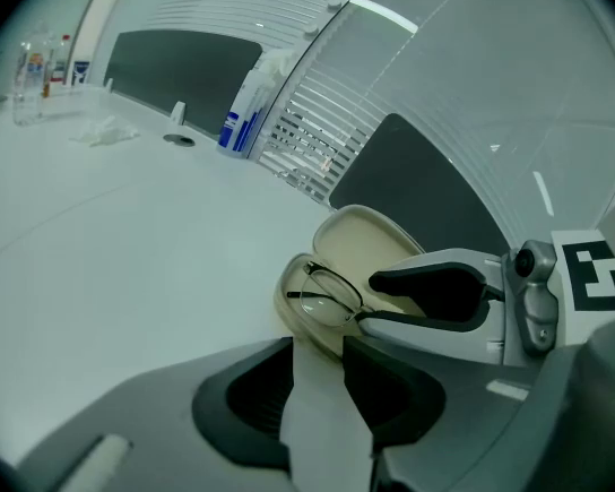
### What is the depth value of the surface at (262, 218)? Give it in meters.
about 0.241 meters

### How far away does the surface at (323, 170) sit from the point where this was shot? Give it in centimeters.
about 39.6 centimeters

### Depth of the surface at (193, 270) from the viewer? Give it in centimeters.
about 13.0 centimeters

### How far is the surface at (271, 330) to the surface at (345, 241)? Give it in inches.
about 4.0 inches

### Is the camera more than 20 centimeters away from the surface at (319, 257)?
no

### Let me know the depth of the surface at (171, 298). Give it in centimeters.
about 10.4 centimeters

